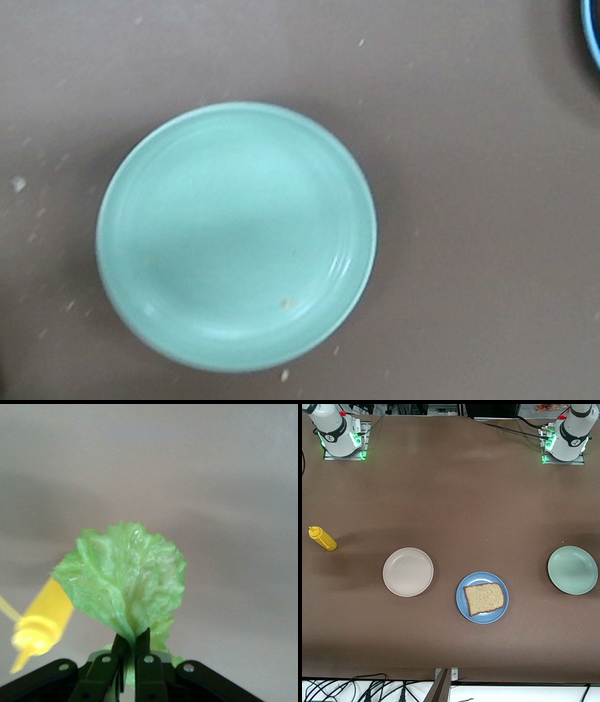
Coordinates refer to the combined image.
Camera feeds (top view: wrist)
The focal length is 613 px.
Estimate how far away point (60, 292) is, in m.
0.461
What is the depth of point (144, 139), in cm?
43.7
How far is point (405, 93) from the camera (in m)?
0.440
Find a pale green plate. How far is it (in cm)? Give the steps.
Position in the image: (238, 235)
Opposite edges: (96, 237), (377, 237)
Size in pixels = 377 - 96 = 281 px
Real size ≈ 20.1 cm
Depth = focal length · real size / size in pixels = 613 · 20.1 / 281 = 43.8 cm
